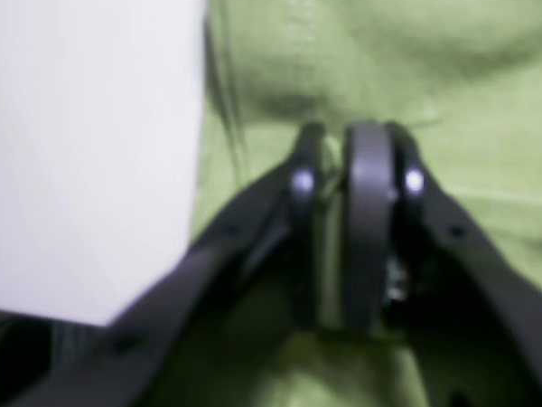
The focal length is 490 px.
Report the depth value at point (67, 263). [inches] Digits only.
5.5

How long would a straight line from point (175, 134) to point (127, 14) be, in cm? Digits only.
3.3

